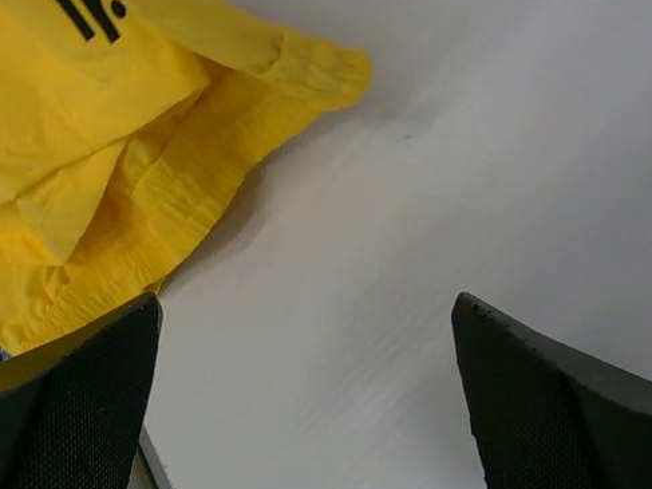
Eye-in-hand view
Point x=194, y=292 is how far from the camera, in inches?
About 13.9 in
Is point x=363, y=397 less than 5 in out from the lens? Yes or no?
No
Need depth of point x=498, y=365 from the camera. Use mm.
About 115 mm
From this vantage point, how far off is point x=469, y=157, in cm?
About 29.5 cm
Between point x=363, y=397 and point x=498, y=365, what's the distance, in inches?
About 6.5 in
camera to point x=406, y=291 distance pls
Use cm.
About 28.1 cm
